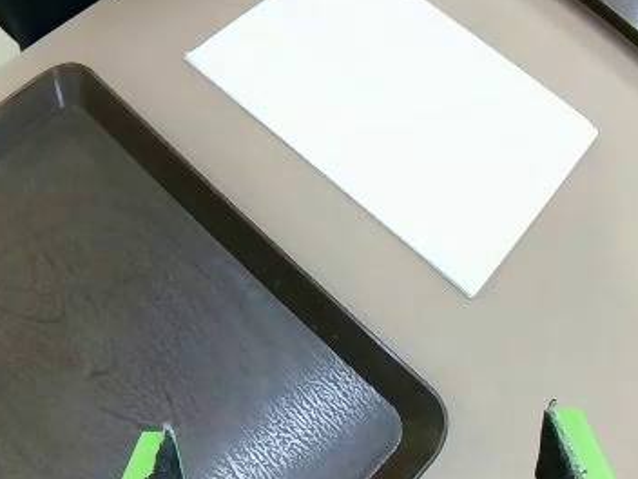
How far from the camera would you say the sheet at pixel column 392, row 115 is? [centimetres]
Looks like 52.2 cm.
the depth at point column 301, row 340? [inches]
It's roughly 16.8 in from the lens.
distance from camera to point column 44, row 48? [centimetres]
That's 49.2 cm.
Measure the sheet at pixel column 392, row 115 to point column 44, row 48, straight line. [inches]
It's about 11.5 in.
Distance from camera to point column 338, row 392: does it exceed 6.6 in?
Yes.
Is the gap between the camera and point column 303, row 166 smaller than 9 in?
No.
